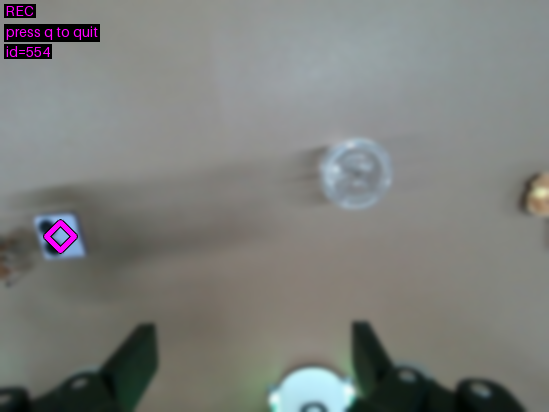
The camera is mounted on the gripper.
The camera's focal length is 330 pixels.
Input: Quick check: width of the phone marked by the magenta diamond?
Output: That'd be about 0.081 metres.
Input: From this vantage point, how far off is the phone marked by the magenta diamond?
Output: Roughly 0.611 metres.
